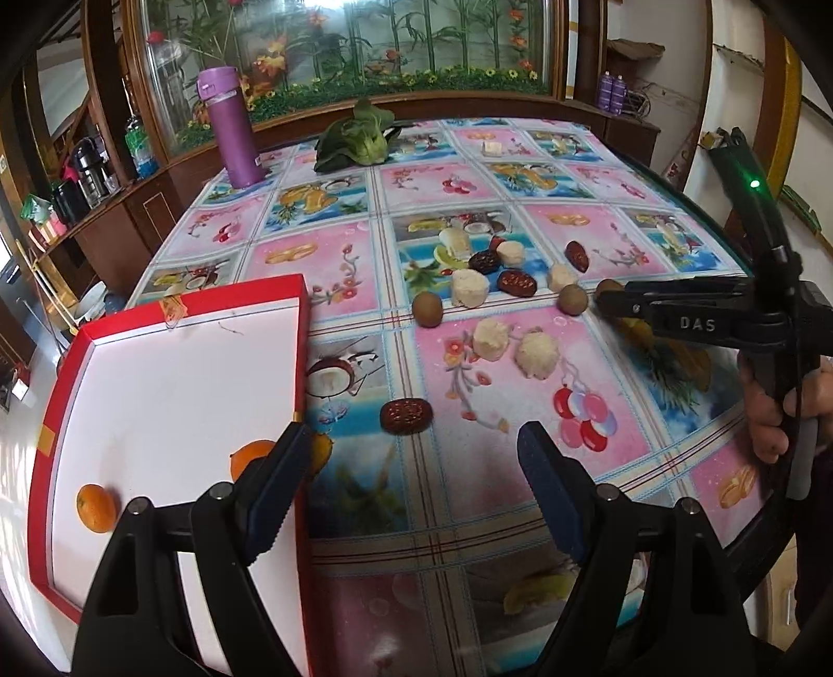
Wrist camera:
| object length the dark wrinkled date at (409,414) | 1 in |
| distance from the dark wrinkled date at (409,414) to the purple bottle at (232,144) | 19 in |
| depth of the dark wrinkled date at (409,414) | 6 in |
